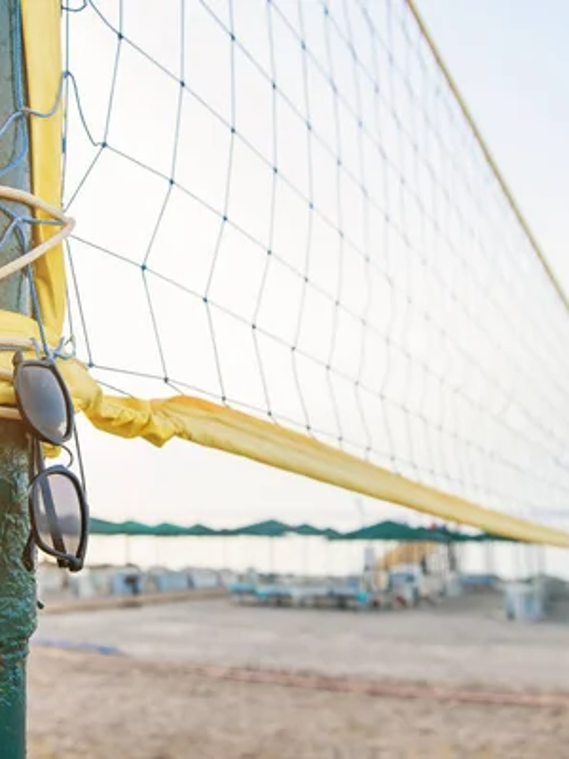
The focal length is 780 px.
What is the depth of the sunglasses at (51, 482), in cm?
73.4
